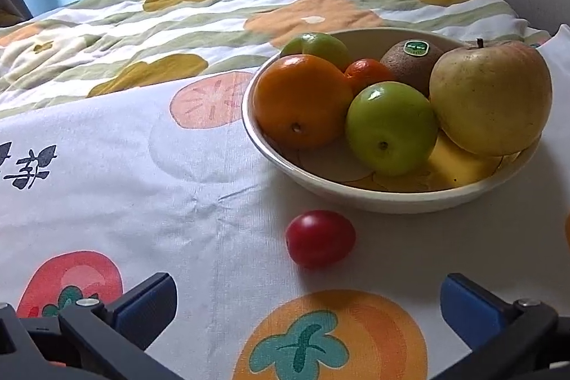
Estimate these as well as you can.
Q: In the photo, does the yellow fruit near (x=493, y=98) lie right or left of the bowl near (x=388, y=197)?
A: right
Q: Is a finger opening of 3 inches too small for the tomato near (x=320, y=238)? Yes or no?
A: no
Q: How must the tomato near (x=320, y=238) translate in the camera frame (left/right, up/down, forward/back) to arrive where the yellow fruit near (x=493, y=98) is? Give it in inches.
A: right by 3.5, then up by 2.8, then back by 0.4
